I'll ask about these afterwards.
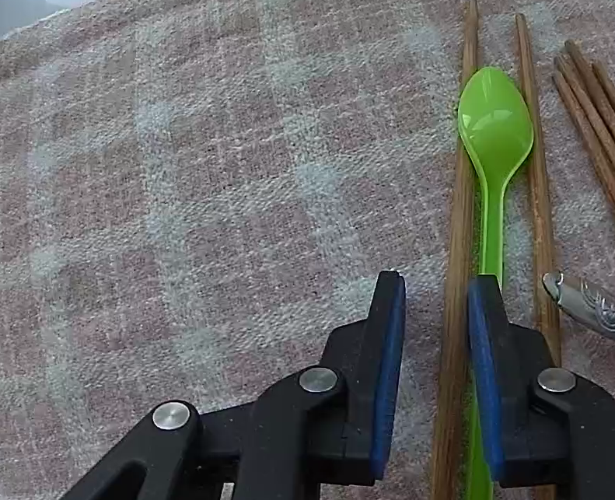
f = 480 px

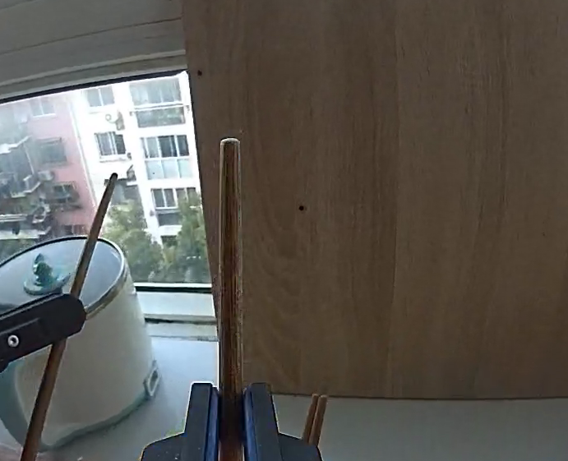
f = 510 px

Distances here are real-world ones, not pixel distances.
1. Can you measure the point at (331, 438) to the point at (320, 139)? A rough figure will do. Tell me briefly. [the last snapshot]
0.28 metres or so.
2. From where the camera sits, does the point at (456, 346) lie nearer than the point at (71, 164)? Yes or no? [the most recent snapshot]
Yes
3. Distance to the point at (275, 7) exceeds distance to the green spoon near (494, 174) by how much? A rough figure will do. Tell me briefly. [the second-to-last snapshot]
Approximately 0.03 metres.
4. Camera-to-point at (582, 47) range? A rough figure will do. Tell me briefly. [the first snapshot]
Depth: 0.15 metres.
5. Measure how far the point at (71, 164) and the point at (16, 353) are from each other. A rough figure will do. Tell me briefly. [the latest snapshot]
About 0.45 metres apart.
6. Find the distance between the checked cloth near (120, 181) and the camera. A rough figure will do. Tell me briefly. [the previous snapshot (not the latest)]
It's 0.15 metres away.
